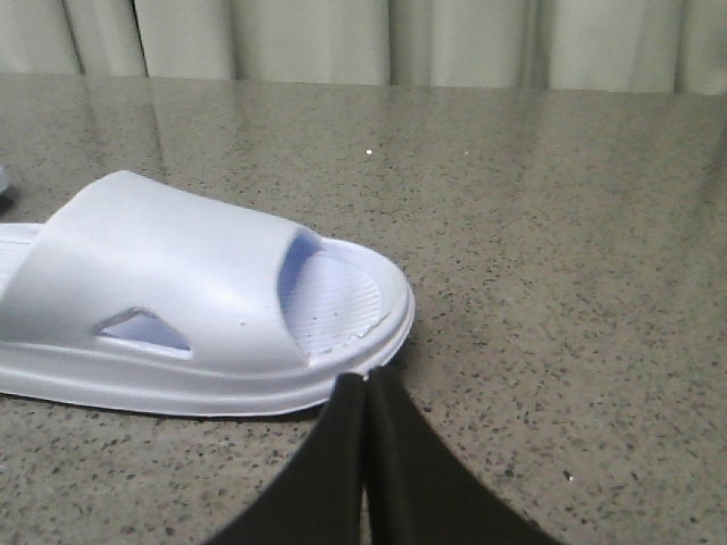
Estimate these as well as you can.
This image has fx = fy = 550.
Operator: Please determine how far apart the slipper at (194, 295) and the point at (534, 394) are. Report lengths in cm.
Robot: 12.4cm
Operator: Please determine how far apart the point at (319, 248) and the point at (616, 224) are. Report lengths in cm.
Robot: 17.8cm
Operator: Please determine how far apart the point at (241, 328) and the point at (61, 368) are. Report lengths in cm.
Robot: 6.6cm
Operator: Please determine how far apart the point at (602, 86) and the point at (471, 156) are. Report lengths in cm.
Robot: 25.6cm
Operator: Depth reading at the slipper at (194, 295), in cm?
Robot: 17.9cm
